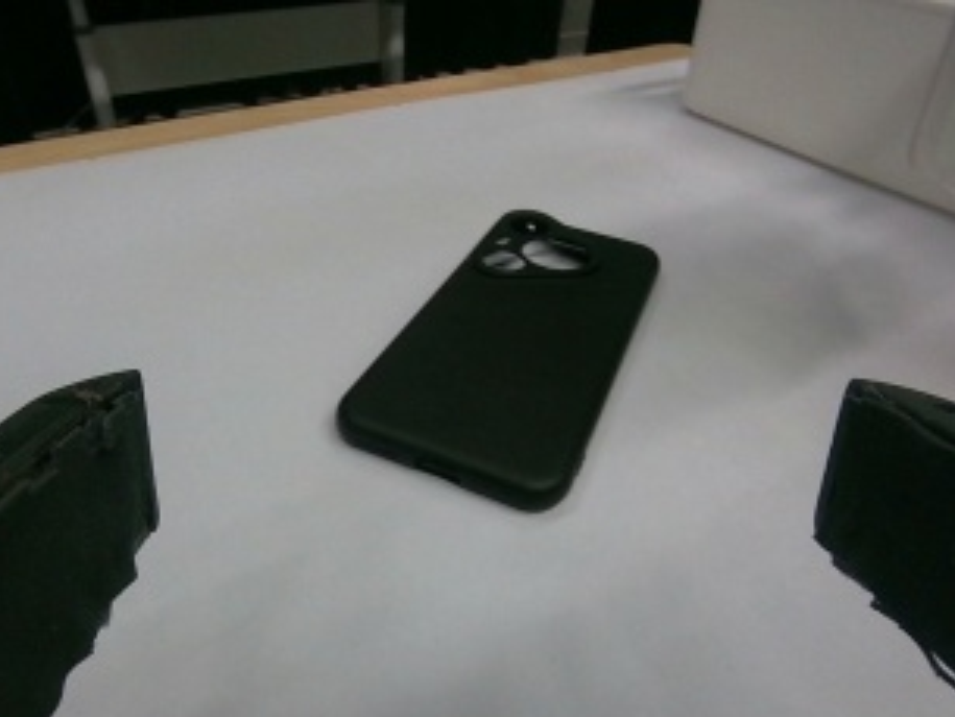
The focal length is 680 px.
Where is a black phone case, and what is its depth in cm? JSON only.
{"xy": [474, 399], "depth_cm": 21.8}
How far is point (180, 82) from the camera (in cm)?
159.8
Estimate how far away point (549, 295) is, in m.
0.266
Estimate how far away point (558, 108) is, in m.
0.469
